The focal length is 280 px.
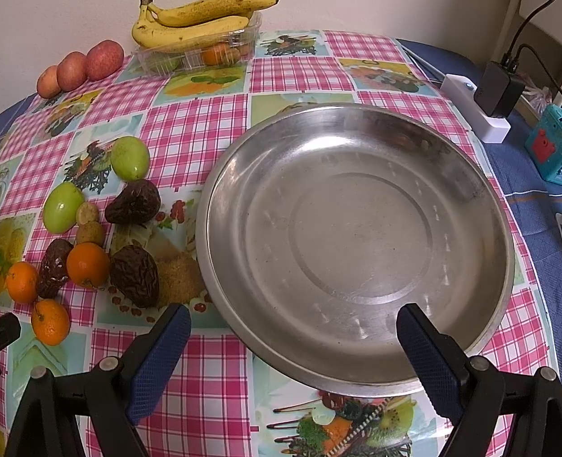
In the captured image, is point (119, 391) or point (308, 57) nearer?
point (119, 391)

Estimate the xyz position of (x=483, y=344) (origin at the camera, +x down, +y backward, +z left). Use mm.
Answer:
(71, -124, -123)

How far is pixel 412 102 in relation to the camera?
0.914 ft

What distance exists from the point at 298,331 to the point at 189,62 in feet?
1.202

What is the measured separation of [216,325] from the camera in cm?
17.3

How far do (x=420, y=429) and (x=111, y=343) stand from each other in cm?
22.2

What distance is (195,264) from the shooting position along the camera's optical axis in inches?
7.69

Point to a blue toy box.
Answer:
(559, 151)

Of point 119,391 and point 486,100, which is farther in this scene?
point 486,100

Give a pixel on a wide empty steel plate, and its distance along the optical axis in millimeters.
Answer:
(356, 245), 200 millimeters

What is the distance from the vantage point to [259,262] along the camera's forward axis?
7.56 inches

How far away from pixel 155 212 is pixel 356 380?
0.615 ft

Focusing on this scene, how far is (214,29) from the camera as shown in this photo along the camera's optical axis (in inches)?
11.65

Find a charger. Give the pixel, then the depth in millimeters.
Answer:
[498, 94], 220 millimeters

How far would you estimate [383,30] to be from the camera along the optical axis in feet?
1.338

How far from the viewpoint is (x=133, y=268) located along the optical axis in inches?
6.49

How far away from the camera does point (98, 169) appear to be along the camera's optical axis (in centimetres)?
25.2

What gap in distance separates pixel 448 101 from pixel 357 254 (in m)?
0.262

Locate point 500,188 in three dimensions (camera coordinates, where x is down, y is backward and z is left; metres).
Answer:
(-0.044, -0.225, -0.234)

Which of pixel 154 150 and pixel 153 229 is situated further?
pixel 154 150
